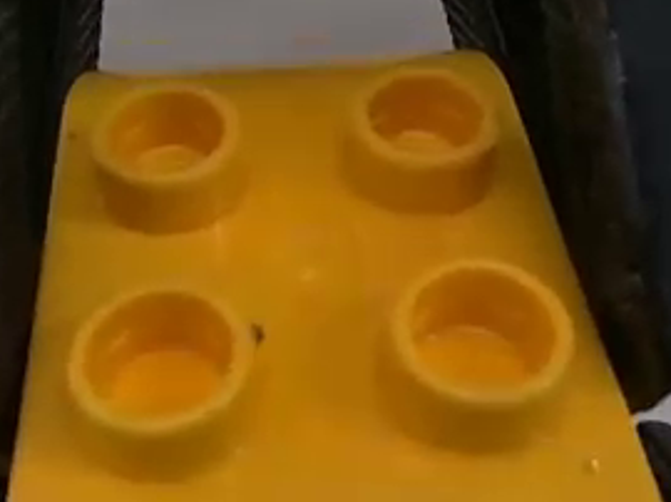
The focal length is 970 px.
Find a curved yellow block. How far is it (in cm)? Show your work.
Position in the image: (292, 277)
Opposite edges: (26, 386), (620, 386)
Size in pixels = 620 - 26 = 594 px
True size ~ 3.2 cm
Distance = focal length * true size / size in pixels = 970 * 3.2 / 594 = 5.2 cm
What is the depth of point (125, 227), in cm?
6.1
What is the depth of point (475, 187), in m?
0.062
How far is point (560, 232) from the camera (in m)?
0.060
